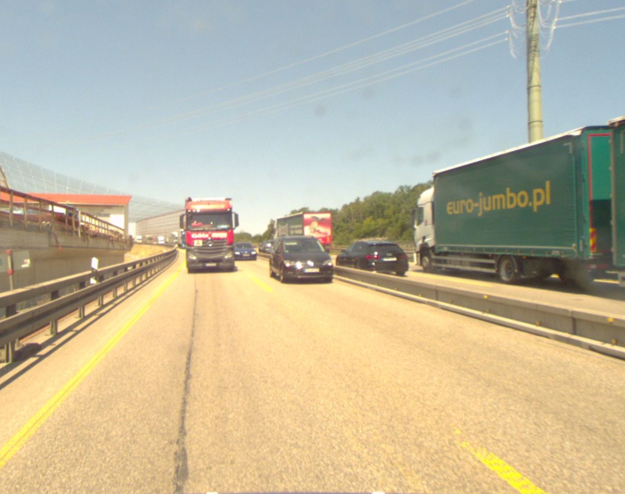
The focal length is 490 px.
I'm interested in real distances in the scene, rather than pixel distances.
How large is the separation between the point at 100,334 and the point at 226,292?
7.26 m

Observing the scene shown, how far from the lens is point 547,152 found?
14.4 m

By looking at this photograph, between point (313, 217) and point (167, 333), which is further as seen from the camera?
point (313, 217)

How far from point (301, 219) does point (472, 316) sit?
36389mm

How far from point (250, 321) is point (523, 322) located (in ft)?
15.9

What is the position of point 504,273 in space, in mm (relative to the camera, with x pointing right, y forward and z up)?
(5904, 17715, -869)

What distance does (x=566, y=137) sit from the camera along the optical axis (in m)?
13.7

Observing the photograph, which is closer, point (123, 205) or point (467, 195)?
point (467, 195)

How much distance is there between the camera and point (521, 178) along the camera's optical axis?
613 inches

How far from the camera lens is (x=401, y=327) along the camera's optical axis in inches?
386

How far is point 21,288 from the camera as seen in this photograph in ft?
69.5

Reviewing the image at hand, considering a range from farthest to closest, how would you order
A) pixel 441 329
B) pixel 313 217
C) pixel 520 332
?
pixel 313 217
pixel 441 329
pixel 520 332

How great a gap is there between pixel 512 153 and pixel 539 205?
1.90 metres

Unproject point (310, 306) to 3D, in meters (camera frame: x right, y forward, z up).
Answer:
(-0.21, 12.61, -1.49)

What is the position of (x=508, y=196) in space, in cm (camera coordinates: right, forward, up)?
(549, 1613, 149)

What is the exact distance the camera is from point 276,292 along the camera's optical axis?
15798 millimetres

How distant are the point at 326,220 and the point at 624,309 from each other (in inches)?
1301

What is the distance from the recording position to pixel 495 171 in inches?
656

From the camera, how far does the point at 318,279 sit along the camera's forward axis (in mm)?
19187

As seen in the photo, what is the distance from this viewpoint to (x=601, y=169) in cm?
1275

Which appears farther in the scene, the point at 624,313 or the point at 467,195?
the point at 467,195

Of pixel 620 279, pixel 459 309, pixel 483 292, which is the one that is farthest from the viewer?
pixel 483 292

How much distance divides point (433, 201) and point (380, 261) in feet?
14.2
